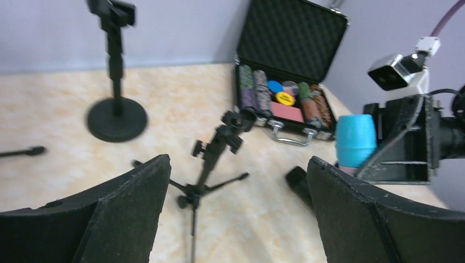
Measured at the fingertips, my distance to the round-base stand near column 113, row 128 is 36.2 centimeters.
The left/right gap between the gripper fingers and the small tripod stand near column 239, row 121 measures 0.4 centimeters to the right.
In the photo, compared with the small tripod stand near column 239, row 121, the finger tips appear lower.
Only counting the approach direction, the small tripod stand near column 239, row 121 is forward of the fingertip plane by 11.9 centimeters.
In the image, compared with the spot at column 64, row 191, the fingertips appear higher.
